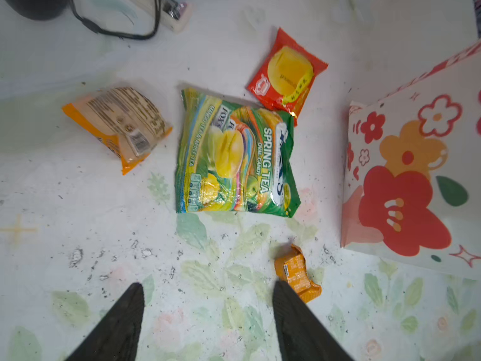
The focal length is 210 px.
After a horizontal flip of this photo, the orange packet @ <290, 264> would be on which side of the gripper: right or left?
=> left
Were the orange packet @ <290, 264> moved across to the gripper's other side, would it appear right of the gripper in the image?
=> no
